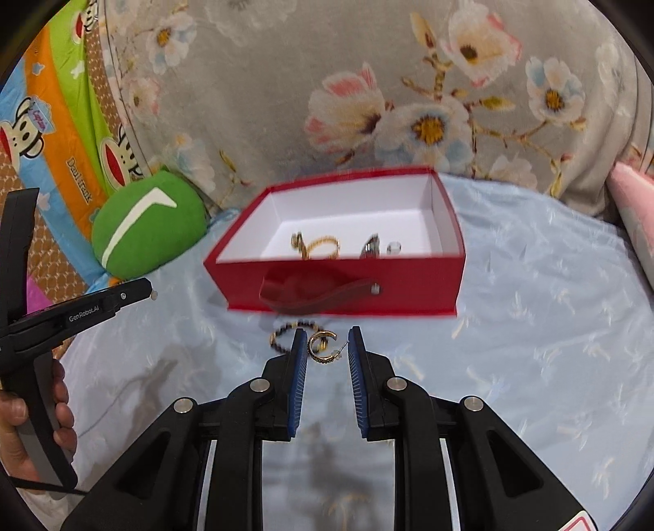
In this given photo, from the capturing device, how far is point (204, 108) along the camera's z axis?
1.455 feet

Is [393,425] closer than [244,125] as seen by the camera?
Yes

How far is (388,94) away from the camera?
0.39m

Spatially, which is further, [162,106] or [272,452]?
[162,106]

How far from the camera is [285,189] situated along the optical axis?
480mm

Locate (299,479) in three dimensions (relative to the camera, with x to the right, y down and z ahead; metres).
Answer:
(-0.025, 0.174, 0.163)

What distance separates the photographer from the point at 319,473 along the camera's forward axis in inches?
6.53

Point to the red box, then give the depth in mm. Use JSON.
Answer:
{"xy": [348, 294], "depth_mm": 274}

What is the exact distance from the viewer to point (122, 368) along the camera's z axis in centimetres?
28.8

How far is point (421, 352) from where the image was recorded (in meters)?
0.25

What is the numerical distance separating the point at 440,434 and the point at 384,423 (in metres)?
0.02

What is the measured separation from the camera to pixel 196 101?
428mm

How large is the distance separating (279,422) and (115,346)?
47.0 cm

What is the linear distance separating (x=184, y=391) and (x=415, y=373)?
269mm

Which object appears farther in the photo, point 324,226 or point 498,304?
point 324,226

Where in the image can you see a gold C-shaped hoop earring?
(322, 346)

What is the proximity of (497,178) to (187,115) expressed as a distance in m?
0.75

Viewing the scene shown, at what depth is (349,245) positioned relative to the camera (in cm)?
41.6

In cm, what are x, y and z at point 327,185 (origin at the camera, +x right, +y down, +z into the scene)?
(-0.2, -16.7, 45.7)
